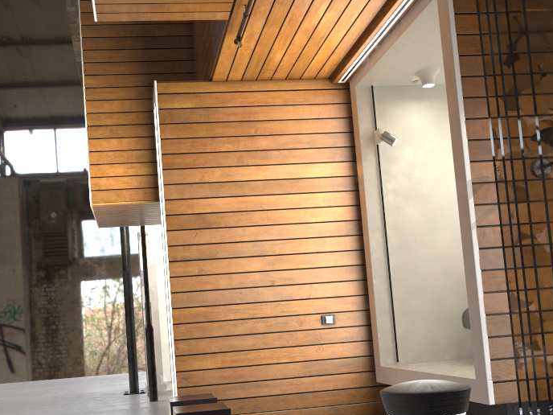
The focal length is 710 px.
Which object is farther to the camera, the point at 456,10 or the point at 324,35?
the point at 324,35

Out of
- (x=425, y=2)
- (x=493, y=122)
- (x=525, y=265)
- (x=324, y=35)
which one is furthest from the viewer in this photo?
(x=324, y=35)

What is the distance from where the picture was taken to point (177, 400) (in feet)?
16.6

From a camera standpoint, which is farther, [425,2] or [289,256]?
[289,256]

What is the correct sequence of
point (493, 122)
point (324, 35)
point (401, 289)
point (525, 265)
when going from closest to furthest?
point (525, 265)
point (493, 122)
point (324, 35)
point (401, 289)

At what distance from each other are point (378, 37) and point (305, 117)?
115 centimetres

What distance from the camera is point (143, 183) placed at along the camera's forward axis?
7.29 m

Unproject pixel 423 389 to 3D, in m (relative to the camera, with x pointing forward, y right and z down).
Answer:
(2.06, 0.42, 0.53)

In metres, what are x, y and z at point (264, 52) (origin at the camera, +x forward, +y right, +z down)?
(5.84, -0.10, -1.24)

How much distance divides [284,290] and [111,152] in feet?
8.01

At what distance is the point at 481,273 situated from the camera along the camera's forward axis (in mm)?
4355

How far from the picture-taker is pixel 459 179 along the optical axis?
4.53m

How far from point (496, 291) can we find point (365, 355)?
2.10 meters

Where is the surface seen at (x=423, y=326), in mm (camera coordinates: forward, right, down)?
(6184, 1275, 1035)

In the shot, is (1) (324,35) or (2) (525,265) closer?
(2) (525,265)

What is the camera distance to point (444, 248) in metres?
6.34

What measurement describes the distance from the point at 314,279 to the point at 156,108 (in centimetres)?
203

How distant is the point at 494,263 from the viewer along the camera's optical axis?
14.4ft

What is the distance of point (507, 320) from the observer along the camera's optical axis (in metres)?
4.34

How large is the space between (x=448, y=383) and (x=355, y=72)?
14.9 ft

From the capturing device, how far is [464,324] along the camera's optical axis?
234 inches

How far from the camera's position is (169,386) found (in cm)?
987

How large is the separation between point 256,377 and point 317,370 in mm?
534
